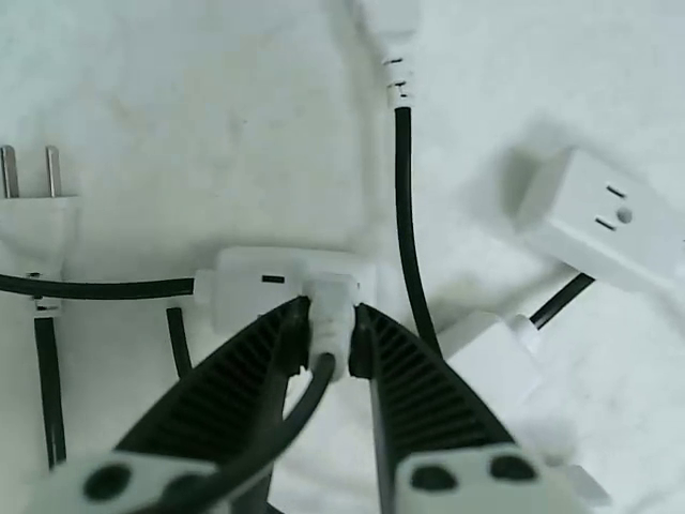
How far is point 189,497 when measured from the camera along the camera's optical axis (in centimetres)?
6.9

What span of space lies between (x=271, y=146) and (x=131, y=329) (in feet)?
0.255

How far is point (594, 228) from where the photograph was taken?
148 millimetres

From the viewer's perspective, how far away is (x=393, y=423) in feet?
0.295

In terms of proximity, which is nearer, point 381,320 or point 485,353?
point 381,320

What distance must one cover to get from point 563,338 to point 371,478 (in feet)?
0.277

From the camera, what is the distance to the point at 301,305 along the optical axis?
5.15 inches

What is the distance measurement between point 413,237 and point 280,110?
6.3 centimetres

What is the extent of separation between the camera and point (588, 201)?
15.0 centimetres

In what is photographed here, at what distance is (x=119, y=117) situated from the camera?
0.163m

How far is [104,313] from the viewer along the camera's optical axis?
0.535 feet

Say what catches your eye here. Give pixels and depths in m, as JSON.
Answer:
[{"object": "white socket block", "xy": [253, 283], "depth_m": 0.163}, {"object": "white plug", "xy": [326, 314], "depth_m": 0.128}, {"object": "loose plug", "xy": [39, 215], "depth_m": 0.161}]

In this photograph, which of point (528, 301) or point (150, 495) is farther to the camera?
point (528, 301)

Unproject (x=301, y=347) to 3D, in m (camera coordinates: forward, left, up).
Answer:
(0.126, 0.009, -0.025)

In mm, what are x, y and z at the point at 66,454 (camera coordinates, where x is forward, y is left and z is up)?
(162, 90, -68)

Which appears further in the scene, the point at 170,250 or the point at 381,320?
the point at 170,250

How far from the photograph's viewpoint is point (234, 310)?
0.164 m

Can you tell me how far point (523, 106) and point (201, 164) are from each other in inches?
4.50
